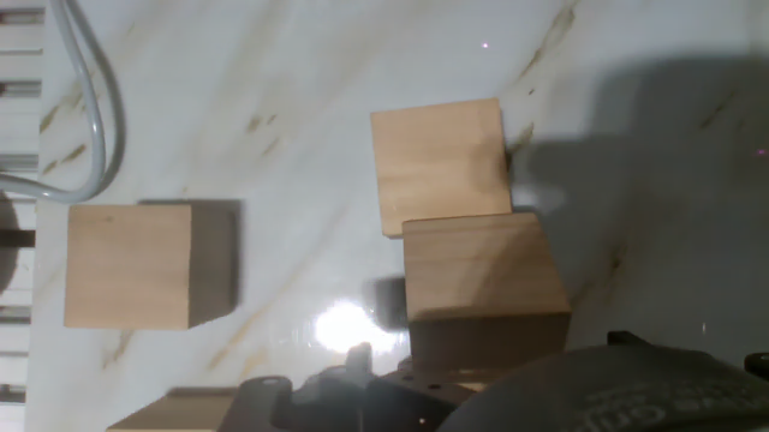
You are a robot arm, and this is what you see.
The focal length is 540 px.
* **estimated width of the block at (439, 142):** 58 mm.
